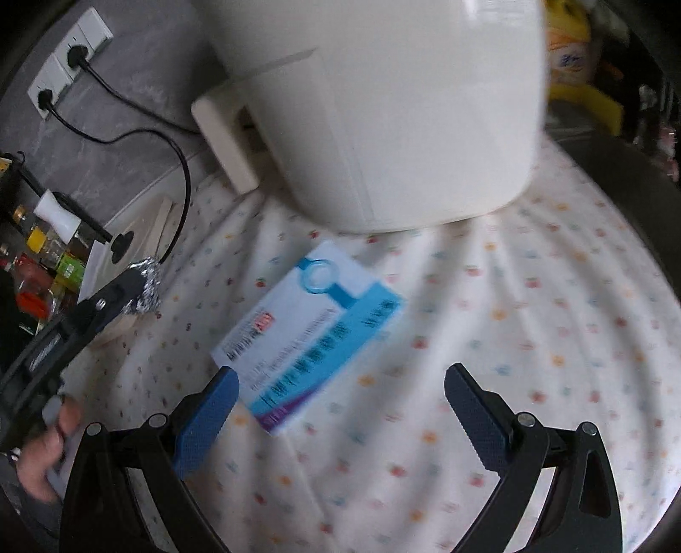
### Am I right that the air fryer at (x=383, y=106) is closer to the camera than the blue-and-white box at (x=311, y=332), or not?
yes

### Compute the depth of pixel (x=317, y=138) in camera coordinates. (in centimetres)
11.7 centimetres

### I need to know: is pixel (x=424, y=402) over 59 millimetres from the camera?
yes

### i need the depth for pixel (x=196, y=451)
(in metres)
0.065 metres

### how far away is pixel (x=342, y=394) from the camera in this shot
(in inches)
5.6 inches

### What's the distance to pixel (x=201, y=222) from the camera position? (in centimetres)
27.0 centimetres

